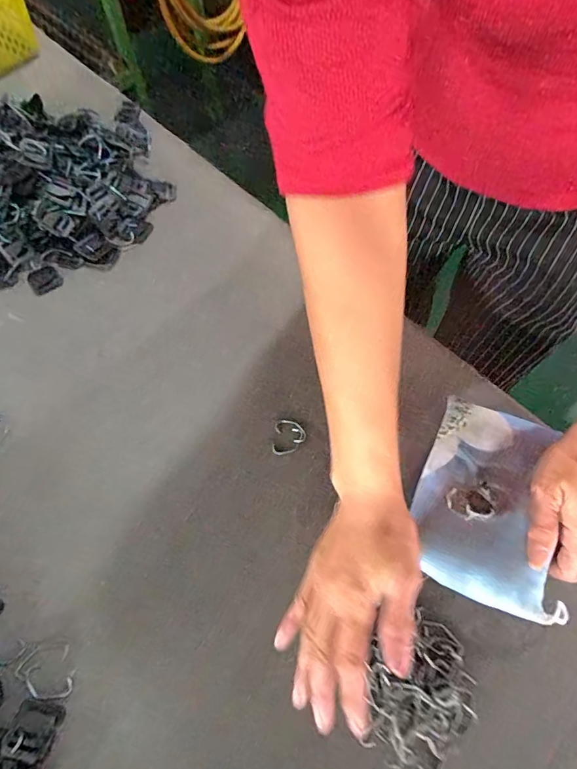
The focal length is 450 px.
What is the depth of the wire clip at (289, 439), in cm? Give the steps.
Edge pixels: (285, 418), (285, 455)
Physical size ≈ 3.4 cm
Size in the image = 455 − 418 = 37 px
Distance = focal length × physical size / size in the image = 450 × 3.4 / 37 = 41.4 cm
